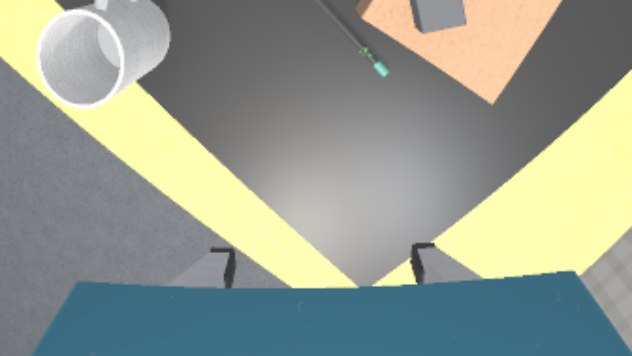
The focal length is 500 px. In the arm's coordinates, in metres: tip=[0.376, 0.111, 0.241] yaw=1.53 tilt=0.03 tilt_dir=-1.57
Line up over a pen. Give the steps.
Pen: at (330, 14)
Going straight down, the gripper lands at: (324, 60)
Offset right in the picture ≈ 0.004 m
Offset up in the picture ≈ 0.040 m
Picture right, in the arm's axes = (cos(yaw), sin(yaw)) = (cos(1.53), sin(1.53)) = (0.041, 0.999)
Picture up, in the arm's axes = (-sin(yaw), cos(yaw)) = (-0.999, 0.041)
Move = offset right * picture right + offset up * picture up = 0.004 * (0.041, 0.999) + 0.040 * (-0.999, 0.041) = (-0.040, 0.006) m
Goal = tip + move = (0.376, 0.111) + (-0.040, 0.006) = (0.336, 0.117) m
Length of the move = sqrt((-0.040)^2 + 0.006^2) = 0.040 m
Lined up to begin with (within 0.02 m)? 0.040 >= 0.02, so no
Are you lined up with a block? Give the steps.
Block: at (437, 4)
Going straight down, the gripper lands at: (324, 60)
Offset right in the picture ≈ 0.072 m
Offset up in the picture ≈ 0.057 m
Picture right, in the arm's axes = (cos(yaw), sin(yaw)) = (cos(1.53), sin(1.53)) = (0.041, 0.999)
Picture up, in the arm's axes = (-sin(yaw), cos(yaw)) = (-0.999, 0.041)
Move = offset right * picture right + offset up * picture up = 0.072 * (0.041, 0.999) + 0.057 * (-0.999, 0.041) = (-0.054, 0.074) m
Goal = tip + move = (0.376, 0.111) + (-0.054, 0.074) = (0.322, 0.185) m
Length of the move = sqrt((-0.054)^2 + 0.074^2) = 0.092 m
Lined up (within 0.02 m)? 0.092 >= 0.02, so no
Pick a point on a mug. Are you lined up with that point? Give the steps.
Mug: at (93, 51)
Going straight down, the gripper lands at: (324, 60)
Offset right in the picture ≈ -0.199 m
Offset up in the picture ≈ 0.020 m
Picture right, in the arm's axes = (cos(yaw), sin(yaw)) = (cos(1.53), sin(1.53)) = (0.041, 0.999)
Picture up, in the arm's axes = (-sin(yaw), cos(yaw)) = (-0.999, 0.041)
Move = offset right * picture right + offset up * picture up = -0.199 * (0.041, 0.999) + 0.020 * (-0.999, 0.041) = (-0.028, -0.198) m
Goal = tip + move = (0.376, 0.111) + (-0.028, -0.198) = (0.348, -0.087) m
Length of the move = sqrt((-0.028)^2 + (-0.198)^2) = 0.200 m
Lined up (within 0.02 m)? 0.200 >= 0.02, so no
